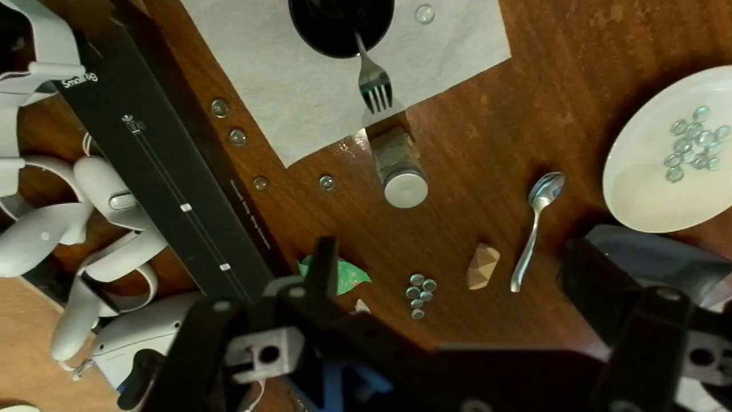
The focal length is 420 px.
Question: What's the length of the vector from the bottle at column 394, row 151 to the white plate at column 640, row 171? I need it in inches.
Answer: 13.3 in

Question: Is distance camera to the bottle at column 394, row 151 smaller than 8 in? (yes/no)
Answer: No

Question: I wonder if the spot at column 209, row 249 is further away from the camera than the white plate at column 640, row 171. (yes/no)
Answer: No

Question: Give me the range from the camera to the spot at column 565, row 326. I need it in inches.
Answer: 27.3 in

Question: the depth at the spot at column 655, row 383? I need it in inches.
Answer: 3.0 in

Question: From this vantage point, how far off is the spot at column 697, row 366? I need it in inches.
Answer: 4.5 in

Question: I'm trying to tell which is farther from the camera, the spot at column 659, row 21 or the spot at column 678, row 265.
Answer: The spot at column 678, row 265

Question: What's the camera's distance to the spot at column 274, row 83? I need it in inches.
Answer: 17.4 in

